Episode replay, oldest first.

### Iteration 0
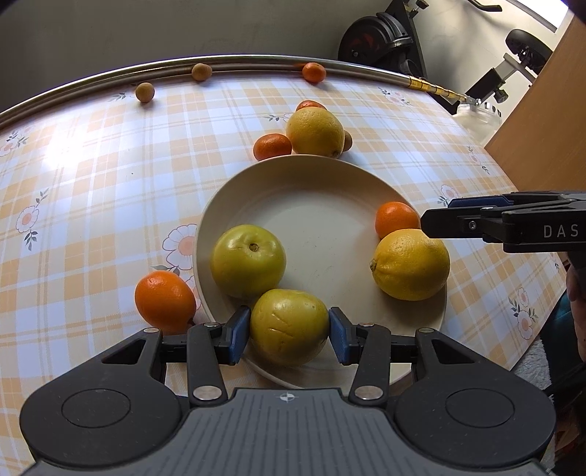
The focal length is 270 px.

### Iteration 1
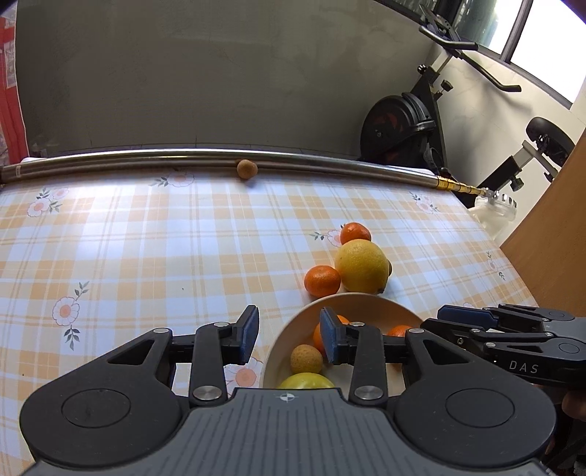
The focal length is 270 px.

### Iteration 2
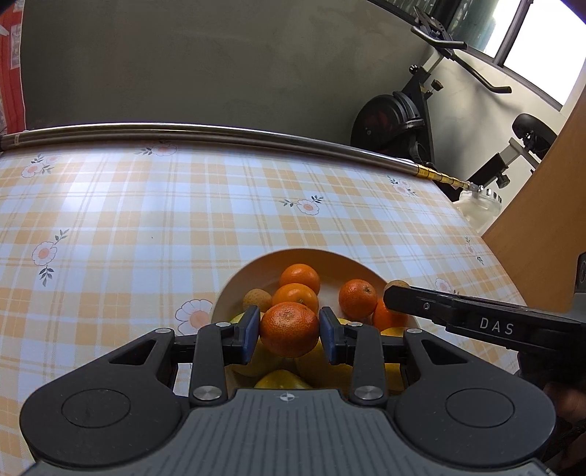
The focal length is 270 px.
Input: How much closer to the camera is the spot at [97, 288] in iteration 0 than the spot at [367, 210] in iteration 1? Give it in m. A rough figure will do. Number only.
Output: 0.24
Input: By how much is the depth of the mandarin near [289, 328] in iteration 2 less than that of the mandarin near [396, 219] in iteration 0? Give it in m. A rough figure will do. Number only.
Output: 0.08
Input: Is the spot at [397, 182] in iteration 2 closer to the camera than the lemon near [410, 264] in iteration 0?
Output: No
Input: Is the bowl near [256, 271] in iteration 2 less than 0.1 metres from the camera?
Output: No
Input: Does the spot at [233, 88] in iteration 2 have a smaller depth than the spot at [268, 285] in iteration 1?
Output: No
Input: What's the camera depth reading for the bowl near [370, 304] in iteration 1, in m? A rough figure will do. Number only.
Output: 0.26
